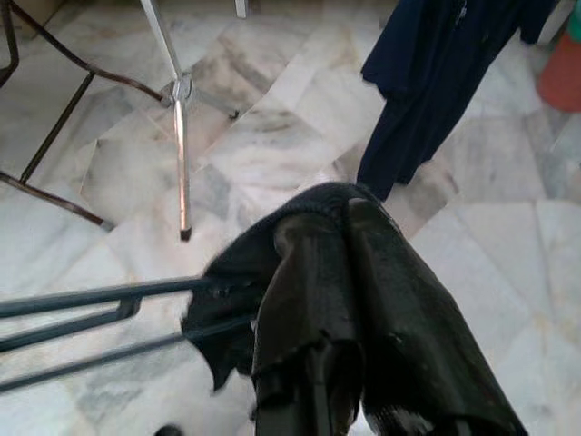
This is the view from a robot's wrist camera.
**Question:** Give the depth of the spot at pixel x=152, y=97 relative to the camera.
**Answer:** 1189 mm.

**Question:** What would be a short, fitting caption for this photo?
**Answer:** Gripper with dark fabric above marble floor

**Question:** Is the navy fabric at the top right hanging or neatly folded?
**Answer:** Hanging

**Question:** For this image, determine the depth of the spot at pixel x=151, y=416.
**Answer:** Around 762 mm.

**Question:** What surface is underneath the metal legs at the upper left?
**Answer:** The metal legs are above a marble-patterned floor.

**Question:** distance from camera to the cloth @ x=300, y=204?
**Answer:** Maybe 92 mm.

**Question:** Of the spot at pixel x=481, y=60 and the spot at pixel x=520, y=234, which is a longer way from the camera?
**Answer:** The spot at pixel x=520, y=234 is the more distant one.

